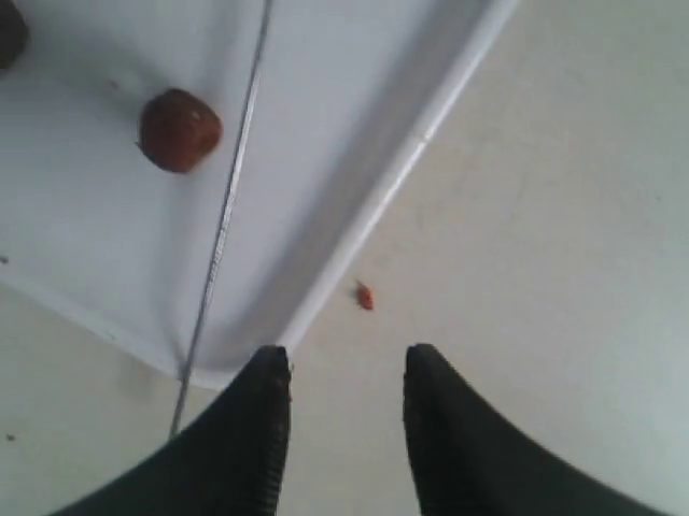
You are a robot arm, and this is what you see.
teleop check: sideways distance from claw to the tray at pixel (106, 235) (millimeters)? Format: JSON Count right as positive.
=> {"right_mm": -82}
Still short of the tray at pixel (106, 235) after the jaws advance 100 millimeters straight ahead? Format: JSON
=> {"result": false}
